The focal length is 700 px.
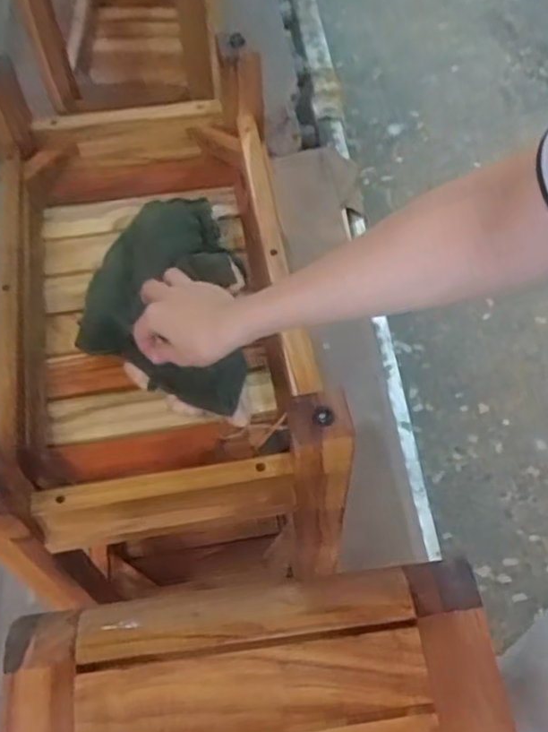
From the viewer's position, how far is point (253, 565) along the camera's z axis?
87.7 centimetres

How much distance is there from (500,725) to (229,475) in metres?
0.282

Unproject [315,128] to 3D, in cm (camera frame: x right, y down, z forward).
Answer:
(8.7, -47.9, 148.2)

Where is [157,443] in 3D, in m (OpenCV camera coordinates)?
(-0.107, 0.073, 0.647)

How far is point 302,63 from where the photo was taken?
1667 millimetres

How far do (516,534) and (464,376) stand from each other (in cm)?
36.4

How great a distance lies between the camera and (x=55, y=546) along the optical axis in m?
0.594

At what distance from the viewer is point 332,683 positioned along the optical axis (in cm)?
40.9

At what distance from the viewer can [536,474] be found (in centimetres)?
143.4

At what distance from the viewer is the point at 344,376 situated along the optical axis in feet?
3.446

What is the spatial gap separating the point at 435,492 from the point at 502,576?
207 mm

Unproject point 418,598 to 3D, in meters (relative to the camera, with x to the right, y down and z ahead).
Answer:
(0.094, 0.151, 0.439)

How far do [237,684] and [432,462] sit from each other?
1.080 metres

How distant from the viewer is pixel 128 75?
158.5 centimetres

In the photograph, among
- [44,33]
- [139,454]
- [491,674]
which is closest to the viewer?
[491,674]

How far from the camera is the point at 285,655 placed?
419 mm

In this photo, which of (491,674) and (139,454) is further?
(139,454)

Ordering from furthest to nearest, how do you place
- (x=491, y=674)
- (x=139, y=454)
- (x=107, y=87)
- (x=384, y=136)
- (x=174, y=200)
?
(x=384, y=136)
(x=107, y=87)
(x=174, y=200)
(x=139, y=454)
(x=491, y=674)

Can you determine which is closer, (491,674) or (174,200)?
(491,674)

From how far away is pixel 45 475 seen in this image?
0.606 metres

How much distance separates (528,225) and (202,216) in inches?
18.94

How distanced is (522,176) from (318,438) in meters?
0.238

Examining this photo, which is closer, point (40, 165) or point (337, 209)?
point (40, 165)
